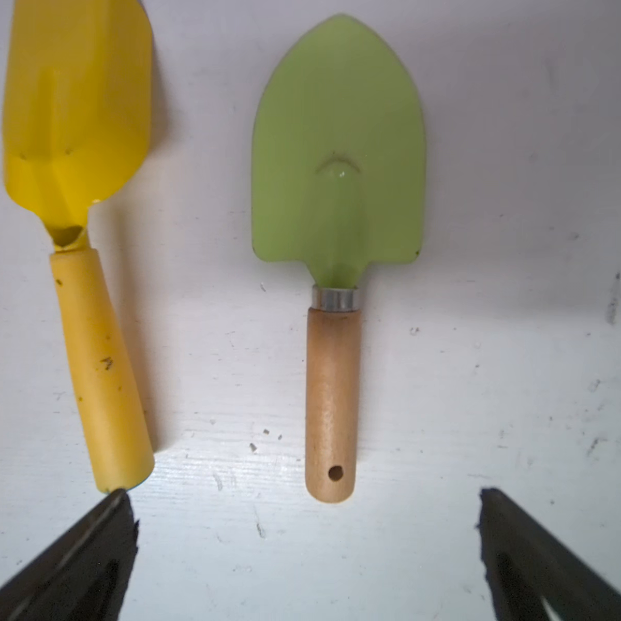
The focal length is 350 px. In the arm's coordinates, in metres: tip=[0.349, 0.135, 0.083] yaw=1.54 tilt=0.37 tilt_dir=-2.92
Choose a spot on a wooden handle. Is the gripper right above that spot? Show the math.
Wooden handle: at (334, 394)
Where the gripper would land: (314, 425)
Gap right in the picture ≈ 0.008 m
Gap up in the picture ≈ 0.014 m
Picture right, in the arm's axes = (cos(yaw), sin(yaw)) = (cos(1.54), sin(1.54)) = (0.031, 1.000)
Picture up, in the arm's axes = (-sin(yaw), cos(yaw)) = (-1.000, 0.031)
Move = gap right × picture right + gap up × picture up = 0.008 × (0.031, 1.000) + 0.014 × (-1.000, 0.031) = (-0.014, 0.008) m
New position = tip + move = (0.349, 0.135) + (-0.014, 0.008) = (0.335, 0.143) m
Length of the move = √((-0.014)² + 0.008²) = 0.016 m
Lined up (within 0.02 m)? 0.016 < 0.02, so yes
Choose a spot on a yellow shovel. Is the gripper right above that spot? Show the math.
Yellow shovel: at (78, 107)
Where the gripper would land: (314, 425)
Gap right in the picture ≈ -0.088 m
Gap up in the picture ≈ 0.114 m
Picture right, in the arm's axes = (cos(yaw), sin(yaw)) = (cos(1.54), sin(1.54)) = (0.031, 1.000)
Picture up, in the arm's axes = (-sin(yaw), cos(yaw)) = (-1.000, 0.031)
Move = gap right × picture right + gap up × picture up = -0.088 × (0.031, 1.000) + 0.114 × (-1.000, 0.031) = (-0.117, -0.084) m
New position = tip + move = (0.349, 0.135) + (-0.117, -0.084) = (0.232, 0.051) m
Length of the move = √((-0.117)² + (-0.084)²) = 0.144 m
Lined up (within 0.02 m)? 0.144 ≥ 0.02, so no
